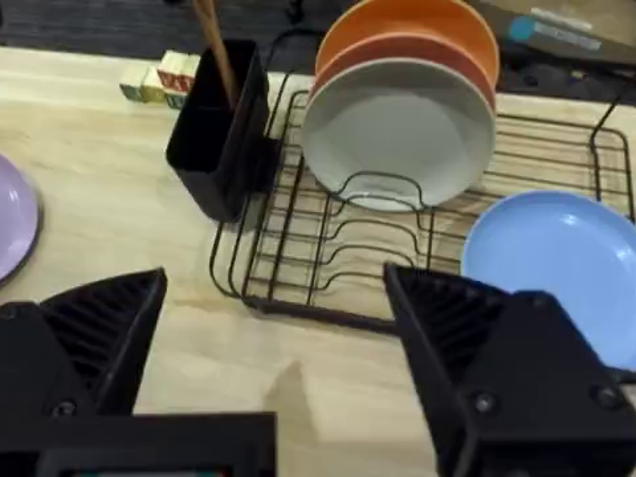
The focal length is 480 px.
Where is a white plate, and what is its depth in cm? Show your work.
Location: (395, 133)
Endpoints: (302, 134), (493, 134)
Span in pixels = 493 − 302 = 191 px
Physical span ≈ 17.2 cm
Depth = focal length × physical span ÷ span in pixels = 480 × 17.2 ÷ 191 = 43.2 cm
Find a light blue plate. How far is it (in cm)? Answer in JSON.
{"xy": [561, 270], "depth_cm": 45.5}
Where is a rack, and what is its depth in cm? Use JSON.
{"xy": [395, 252], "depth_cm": 50.1}
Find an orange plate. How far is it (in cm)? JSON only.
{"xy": [408, 39], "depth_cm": 39.9}
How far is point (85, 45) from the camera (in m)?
1.902
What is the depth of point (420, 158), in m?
0.479
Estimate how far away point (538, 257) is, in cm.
46.1
